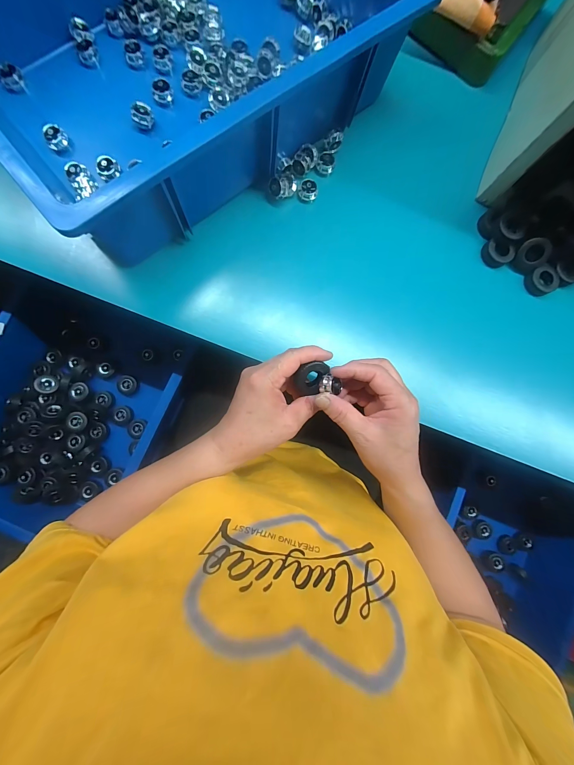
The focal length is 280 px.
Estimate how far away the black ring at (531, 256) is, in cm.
37.4
